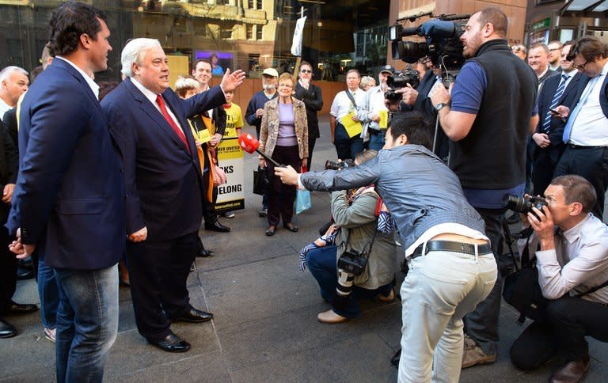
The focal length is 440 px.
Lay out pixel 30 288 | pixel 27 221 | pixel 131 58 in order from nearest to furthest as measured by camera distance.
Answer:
1. pixel 27 221
2. pixel 131 58
3. pixel 30 288

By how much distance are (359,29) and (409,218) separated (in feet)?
60.4

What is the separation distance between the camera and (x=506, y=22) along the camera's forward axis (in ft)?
8.83

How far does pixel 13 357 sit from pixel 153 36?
12896 millimetres

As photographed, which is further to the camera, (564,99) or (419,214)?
(564,99)

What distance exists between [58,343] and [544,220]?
2.79 meters

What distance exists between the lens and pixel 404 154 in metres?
2.25

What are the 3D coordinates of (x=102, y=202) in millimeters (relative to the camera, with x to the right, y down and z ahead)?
(-927, 49, 2014)

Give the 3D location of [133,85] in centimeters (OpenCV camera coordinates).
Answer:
(-107, -66, 275)

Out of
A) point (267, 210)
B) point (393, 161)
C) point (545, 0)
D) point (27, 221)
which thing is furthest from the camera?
point (545, 0)

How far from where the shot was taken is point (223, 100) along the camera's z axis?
11.1 feet

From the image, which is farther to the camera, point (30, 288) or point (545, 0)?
point (545, 0)

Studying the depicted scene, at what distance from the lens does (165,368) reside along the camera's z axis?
283 cm

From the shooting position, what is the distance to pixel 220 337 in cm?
317

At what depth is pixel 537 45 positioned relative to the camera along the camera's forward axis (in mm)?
5535

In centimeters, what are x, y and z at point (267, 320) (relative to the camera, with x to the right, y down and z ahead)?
(-29, 100, 340)

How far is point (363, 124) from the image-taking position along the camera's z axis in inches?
255

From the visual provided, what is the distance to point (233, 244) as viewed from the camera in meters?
4.97

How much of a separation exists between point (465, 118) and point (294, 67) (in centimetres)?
1432

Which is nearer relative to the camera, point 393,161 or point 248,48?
point 393,161

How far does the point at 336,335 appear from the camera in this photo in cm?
320

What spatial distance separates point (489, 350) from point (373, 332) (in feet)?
2.62

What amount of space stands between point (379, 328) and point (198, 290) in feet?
5.36
